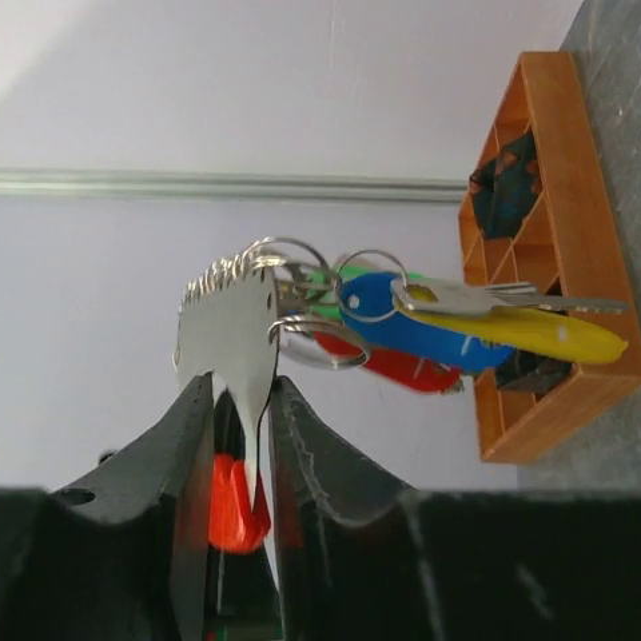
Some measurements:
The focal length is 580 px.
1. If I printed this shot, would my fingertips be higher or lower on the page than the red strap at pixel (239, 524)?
Higher
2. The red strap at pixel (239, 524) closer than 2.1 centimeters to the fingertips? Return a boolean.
False
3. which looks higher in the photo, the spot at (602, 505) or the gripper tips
The gripper tips
